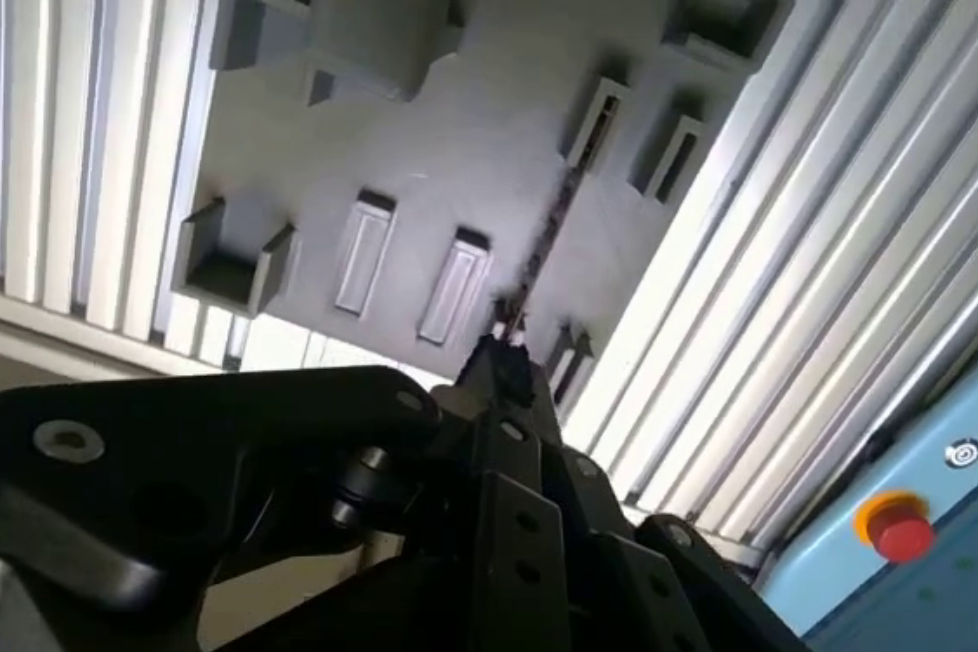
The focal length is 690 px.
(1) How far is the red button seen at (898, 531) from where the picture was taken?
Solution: roughly 13.7 in
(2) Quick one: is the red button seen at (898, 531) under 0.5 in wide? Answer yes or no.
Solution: no
